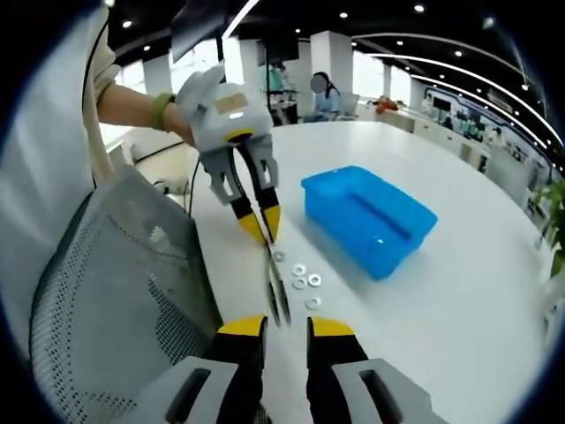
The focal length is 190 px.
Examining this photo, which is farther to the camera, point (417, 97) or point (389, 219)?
point (417, 97)

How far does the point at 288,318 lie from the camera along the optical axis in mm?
167

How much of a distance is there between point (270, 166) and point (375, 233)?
0.17 metres

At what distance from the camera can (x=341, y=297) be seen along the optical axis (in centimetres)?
18.1

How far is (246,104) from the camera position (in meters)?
0.13

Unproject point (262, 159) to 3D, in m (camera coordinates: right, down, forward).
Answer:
(-0.025, -0.074, 0.197)

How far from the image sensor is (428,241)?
229 mm

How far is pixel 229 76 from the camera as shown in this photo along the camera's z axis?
2.95 metres

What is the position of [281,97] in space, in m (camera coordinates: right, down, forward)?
(-0.047, -1.604, 1.938)

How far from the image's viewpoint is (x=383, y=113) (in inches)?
87.89

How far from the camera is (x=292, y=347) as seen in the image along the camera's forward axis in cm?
14.4

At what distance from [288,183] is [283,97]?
7.243ft

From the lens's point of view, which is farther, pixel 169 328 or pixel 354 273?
pixel 354 273

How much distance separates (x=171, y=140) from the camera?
330.7 cm

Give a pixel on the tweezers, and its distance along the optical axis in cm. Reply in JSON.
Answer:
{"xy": [282, 296], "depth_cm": 18.5}

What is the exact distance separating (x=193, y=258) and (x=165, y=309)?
3.87 inches

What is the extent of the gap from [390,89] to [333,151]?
618.8 centimetres

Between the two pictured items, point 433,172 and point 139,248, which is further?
point 433,172
